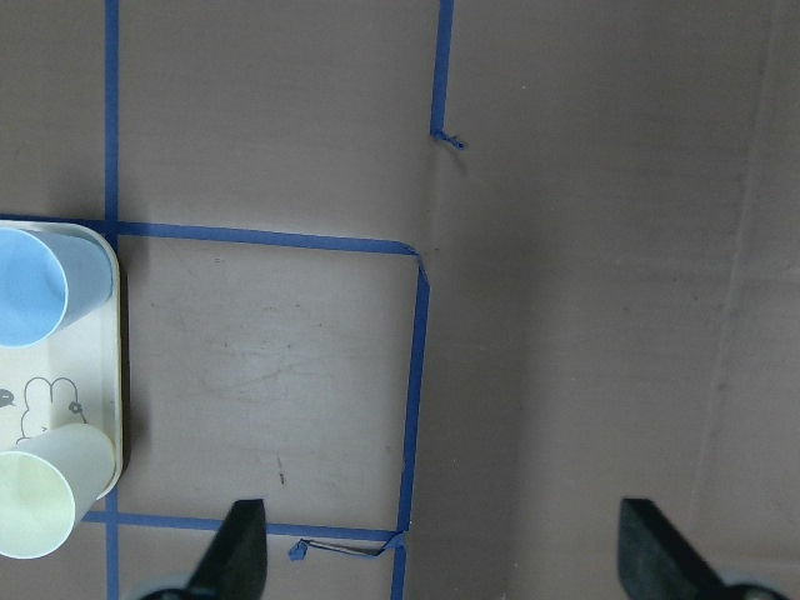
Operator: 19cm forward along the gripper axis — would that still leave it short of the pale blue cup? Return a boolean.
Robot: true
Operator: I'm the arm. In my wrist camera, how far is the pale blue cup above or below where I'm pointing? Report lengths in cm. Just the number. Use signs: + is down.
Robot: -4.2
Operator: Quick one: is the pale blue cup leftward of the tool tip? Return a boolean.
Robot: true
